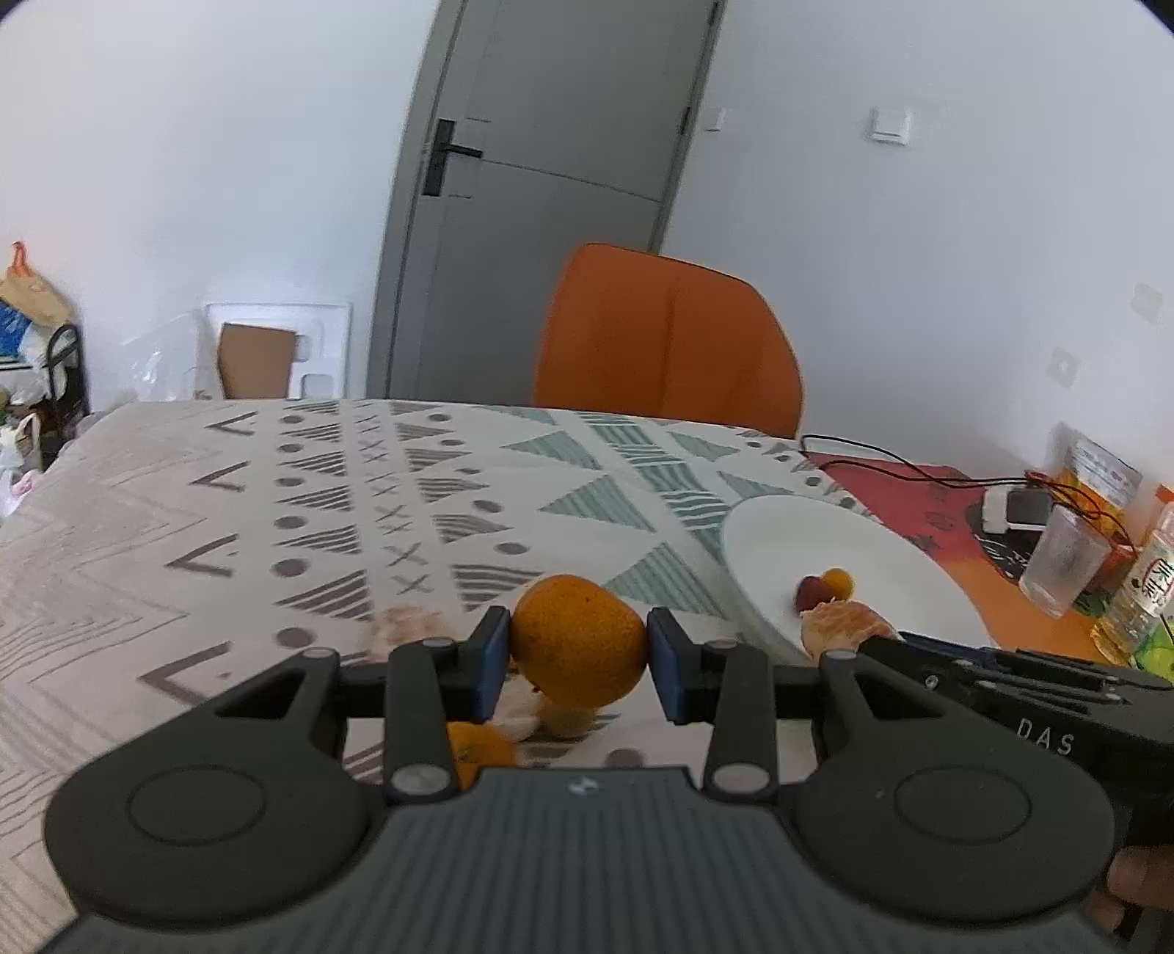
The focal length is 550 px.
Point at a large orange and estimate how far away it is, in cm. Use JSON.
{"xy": [577, 641], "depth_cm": 13.1}
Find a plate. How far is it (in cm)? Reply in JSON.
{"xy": [776, 541], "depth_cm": 35.9}
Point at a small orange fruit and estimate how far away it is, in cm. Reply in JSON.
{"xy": [478, 746], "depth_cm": 16.1}
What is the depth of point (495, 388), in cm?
173.4
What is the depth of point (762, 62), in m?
1.16
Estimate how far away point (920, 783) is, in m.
0.05
